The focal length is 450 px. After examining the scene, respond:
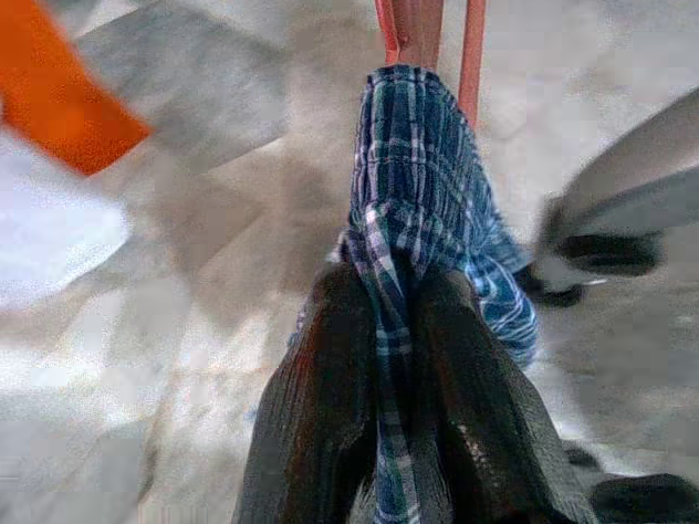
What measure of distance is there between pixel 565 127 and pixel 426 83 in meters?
0.879

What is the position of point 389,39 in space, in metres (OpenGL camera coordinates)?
(0.010, 0.054, -0.107)

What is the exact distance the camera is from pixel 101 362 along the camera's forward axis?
791 millimetres

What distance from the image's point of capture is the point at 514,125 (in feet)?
2.811

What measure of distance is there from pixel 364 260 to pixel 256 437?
0.038 metres

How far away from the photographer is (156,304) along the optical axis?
2.664ft

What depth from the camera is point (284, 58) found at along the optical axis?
933mm

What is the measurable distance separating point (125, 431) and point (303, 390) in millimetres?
828

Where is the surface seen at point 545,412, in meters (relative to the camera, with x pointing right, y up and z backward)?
(0.028, -0.021, -0.063)

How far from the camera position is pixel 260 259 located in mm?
823

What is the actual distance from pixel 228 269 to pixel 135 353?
8.55 inches

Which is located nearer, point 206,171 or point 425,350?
point 425,350

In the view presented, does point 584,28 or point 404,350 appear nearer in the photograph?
point 404,350

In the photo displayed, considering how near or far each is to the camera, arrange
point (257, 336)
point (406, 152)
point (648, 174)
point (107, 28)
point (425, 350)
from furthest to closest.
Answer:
1. point (107, 28)
2. point (257, 336)
3. point (648, 174)
4. point (406, 152)
5. point (425, 350)

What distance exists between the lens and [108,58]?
0.970 m

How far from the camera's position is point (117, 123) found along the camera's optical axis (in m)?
0.836

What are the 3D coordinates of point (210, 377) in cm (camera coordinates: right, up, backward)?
(-23.5, -19.7, -76.0)

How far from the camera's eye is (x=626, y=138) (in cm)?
34.5

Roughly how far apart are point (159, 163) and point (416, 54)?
89.6 centimetres

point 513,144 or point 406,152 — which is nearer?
point 406,152

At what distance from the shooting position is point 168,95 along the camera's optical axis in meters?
0.933

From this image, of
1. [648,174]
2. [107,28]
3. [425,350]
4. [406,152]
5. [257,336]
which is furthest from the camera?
[107,28]

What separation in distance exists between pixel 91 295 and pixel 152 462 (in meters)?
0.324
